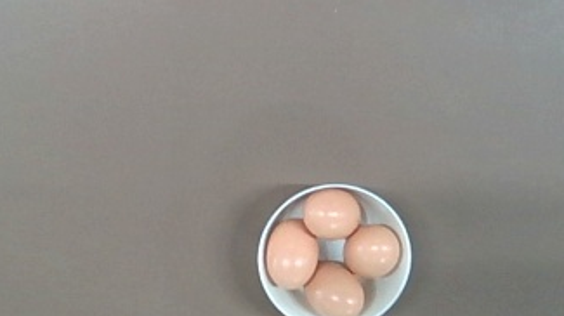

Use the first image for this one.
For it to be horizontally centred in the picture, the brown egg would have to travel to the left.
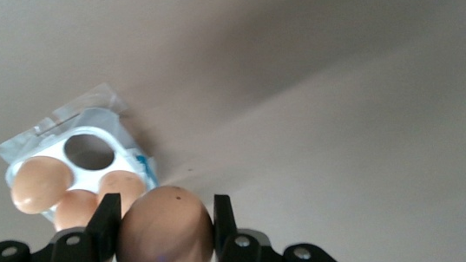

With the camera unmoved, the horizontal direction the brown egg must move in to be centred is right.
